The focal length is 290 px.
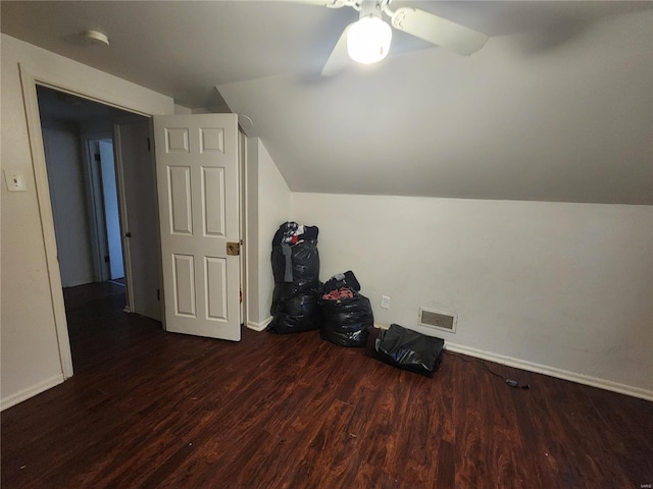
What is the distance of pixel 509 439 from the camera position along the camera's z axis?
1.65 m

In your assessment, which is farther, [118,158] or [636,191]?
[118,158]

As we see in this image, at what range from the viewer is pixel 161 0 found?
1286mm

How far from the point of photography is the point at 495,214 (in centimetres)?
231

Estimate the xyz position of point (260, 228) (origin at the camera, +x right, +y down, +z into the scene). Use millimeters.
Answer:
(-628, -151, 2725)

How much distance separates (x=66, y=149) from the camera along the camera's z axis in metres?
3.81

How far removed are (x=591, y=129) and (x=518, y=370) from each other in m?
1.82

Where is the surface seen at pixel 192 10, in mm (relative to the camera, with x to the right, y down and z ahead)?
(-635, -1108, 1350)

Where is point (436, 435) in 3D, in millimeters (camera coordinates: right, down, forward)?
(640, 1116, 1664)

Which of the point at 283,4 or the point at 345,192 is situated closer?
the point at 283,4

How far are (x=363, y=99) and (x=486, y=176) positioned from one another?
3.55 feet

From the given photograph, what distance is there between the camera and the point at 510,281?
2322 millimetres

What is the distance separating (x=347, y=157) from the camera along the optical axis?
2424mm

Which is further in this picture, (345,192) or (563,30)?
(345,192)

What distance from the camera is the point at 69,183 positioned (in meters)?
3.88

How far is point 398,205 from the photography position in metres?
2.64

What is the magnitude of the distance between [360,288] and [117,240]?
388 cm

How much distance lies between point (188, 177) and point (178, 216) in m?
0.36

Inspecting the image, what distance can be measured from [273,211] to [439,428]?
7.25 feet

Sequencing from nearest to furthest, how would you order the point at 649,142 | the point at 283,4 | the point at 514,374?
the point at 283,4 → the point at 649,142 → the point at 514,374

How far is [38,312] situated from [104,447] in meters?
1.00

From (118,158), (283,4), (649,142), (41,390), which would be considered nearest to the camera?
(283,4)

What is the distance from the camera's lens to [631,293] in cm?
200
